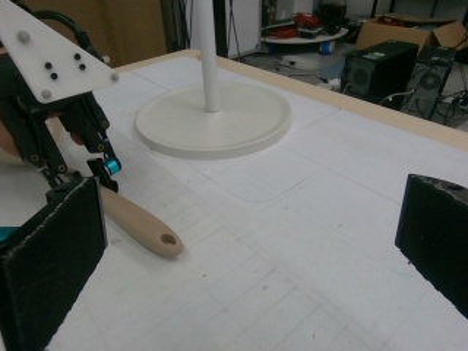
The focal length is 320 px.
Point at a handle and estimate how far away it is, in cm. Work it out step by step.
Position in the image: (144, 227)
Opposite edges: (130, 235), (146, 210)
Span in pixels = √((146 - 130)² + (235 - 210)²) = 30 px
Actual span ≈ 2.3 cm
Distance = focal length · actual span / span in pixels = 320 · 2.3 / 30 = 24.5 cm
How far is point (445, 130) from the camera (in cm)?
37.8
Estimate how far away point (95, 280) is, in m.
0.23
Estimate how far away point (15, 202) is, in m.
0.32
